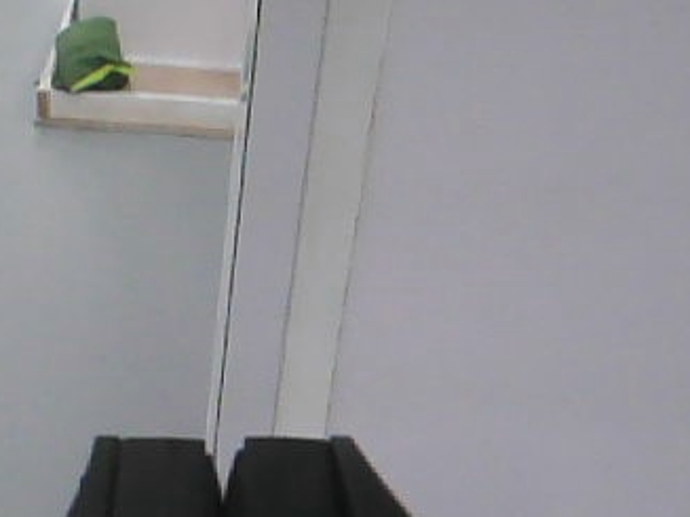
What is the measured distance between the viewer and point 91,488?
10.2 cm

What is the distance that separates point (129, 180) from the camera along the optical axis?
8.068ft

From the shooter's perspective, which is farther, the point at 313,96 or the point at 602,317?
the point at 602,317

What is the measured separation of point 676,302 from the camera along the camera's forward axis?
1.918 ft

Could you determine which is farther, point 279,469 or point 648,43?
point 648,43

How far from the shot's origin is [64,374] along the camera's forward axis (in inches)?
66.26

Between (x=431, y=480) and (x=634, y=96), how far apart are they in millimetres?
243

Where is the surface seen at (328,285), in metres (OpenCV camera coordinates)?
(-0.009, 0.014, 0.539)

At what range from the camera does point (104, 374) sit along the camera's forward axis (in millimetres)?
1698

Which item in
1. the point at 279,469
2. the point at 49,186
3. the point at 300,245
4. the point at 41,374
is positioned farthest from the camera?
the point at 49,186

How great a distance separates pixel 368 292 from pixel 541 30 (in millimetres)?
155

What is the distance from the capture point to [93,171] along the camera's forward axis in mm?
2475

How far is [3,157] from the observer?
259.6 centimetres

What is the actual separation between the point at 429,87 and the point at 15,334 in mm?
1455

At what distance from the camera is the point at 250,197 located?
496 mm

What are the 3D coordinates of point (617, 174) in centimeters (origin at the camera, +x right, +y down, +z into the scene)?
(13.4, -4.2, 54.2)

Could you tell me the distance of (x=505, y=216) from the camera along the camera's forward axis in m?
0.54

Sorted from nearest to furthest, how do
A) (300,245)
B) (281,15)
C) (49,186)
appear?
(281,15) → (300,245) → (49,186)

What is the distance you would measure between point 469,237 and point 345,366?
97 millimetres

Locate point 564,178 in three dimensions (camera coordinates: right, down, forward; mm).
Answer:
(108, -40, 538)

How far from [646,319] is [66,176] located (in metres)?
2.06

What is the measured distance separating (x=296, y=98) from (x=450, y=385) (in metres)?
0.20
